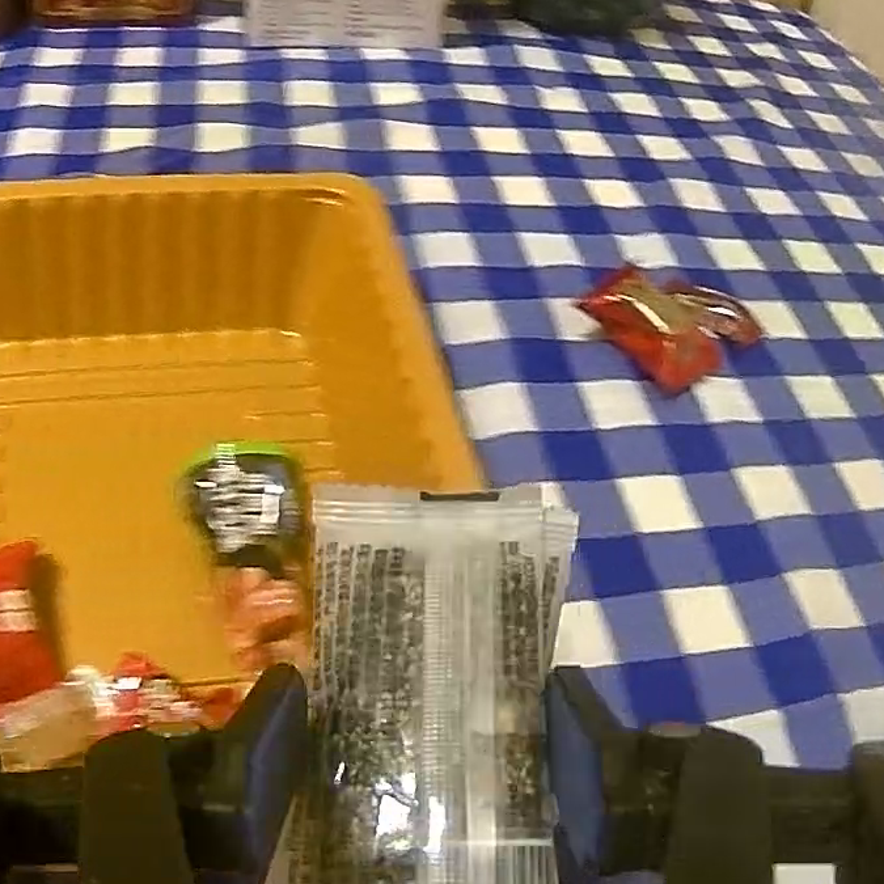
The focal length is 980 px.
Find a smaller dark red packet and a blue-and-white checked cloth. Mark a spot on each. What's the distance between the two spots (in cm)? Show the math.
Smaller dark red packet: at (662, 331), depth: about 42.2 cm
Blue-and-white checked cloth: at (756, 580), depth: about 36.8 cm
Difference across the image: about 10.7 cm
Depth difference = 42.2 - 36.8 = 5.4 cm
Total distance = sqrt(difference across the image^2 + depth difference^2) = sqrt(10.7^2 + 5.4^2) = 12.0 cm
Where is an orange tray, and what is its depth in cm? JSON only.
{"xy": [29, 368], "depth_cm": 38.9}
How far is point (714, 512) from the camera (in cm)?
39.0
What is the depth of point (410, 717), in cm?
15.1
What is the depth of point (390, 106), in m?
0.58
